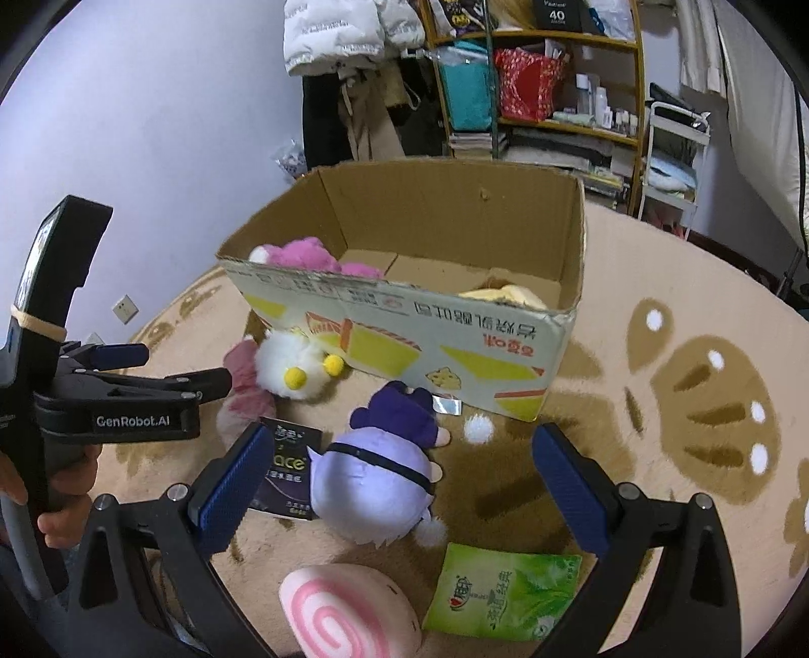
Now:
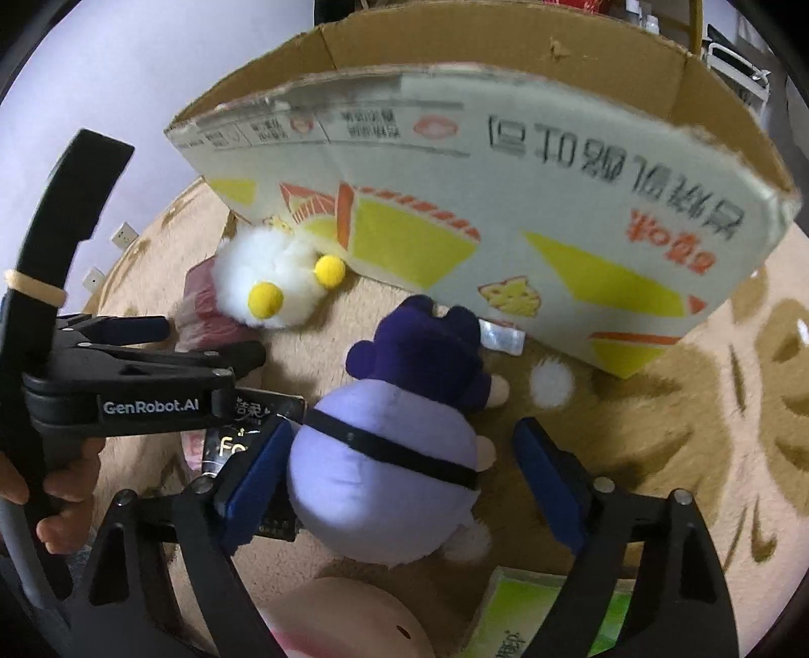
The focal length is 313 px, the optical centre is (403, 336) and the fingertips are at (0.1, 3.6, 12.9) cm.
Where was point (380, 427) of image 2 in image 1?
[370, 448]
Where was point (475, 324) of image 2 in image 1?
[429, 397]
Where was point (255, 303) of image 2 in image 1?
[290, 380]
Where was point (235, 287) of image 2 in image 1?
[273, 369]
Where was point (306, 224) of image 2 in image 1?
[319, 335]
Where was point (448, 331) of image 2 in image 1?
[413, 401]
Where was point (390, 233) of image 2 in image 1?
[372, 345]
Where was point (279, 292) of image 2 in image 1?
[304, 375]
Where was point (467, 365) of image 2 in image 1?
[423, 419]
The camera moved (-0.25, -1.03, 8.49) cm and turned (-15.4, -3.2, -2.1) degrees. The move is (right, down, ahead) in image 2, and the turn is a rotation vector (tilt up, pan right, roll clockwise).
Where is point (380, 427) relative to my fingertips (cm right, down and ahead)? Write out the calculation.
Match in image 1: (370, 448)
Lens distortion: too large to triangulate
Depth ~ 8.8 cm
Right of the camera = (x - centre x) * depth / focal length = (380 - 403) * 8.8 / 313 = -0.6 cm
Down from the camera = (y - centre y) * depth / focal length = (427 - 336) * 8.8 / 313 = 2.6 cm
Offset = (right, down, depth) - fingertips = (-0.6, 2.6, 8.8) - (0.1, 3.6, 12.9) = (-0.7, -1.0, -4.1) cm
Between the fingers? no
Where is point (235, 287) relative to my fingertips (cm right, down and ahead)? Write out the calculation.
Match in image 1: (273, 369)
Lens distortion: too large to triangulate
Depth ~ 12.9 cm
Right of the camera ~ -7.8 cm
Down from the camera ~ -2.3 cm
Offset = (right, down, depth) - fingertips = (-7.8, -2.3, 12.9) - (0.1, 3.6, 12.9) = (-7.9, -5.9, 0.0) cm
Between the fingers? no
